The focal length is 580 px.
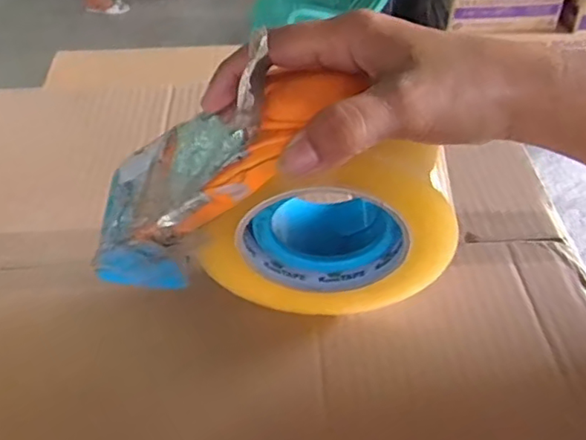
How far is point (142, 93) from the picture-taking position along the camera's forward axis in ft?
1.550

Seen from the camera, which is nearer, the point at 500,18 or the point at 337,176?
the point at 337,176

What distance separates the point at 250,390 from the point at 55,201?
7.71 inches

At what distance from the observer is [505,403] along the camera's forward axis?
0.287 m

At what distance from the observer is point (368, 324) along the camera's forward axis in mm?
312

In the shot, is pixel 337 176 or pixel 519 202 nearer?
pixel 337 176

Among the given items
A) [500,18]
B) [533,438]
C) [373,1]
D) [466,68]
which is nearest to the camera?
[466,68]

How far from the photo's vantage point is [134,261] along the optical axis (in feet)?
0.893

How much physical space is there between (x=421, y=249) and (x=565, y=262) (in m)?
0.124

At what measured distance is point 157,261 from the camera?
274 millimetres

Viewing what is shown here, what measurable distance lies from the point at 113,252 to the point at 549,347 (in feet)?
0.743

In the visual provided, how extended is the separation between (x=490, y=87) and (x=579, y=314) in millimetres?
159

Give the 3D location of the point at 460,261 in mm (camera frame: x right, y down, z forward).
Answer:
(99, 25, 343)

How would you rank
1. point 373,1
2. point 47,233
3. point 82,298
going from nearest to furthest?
point 82,298 < point 47,233 < point 373,1

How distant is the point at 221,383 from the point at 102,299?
0.287 ft

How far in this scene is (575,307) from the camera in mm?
318

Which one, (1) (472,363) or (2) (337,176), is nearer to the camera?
(2) (337,176)

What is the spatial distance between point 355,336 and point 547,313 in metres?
0.108

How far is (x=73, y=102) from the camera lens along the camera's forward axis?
19.05 inches

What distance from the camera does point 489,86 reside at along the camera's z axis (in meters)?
0.223

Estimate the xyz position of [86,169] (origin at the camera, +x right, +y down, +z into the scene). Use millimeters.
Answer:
(-146, -36, 412)

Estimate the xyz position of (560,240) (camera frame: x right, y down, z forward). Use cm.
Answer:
(16.3, 1.2, 35.1)

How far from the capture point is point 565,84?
8.78 inches
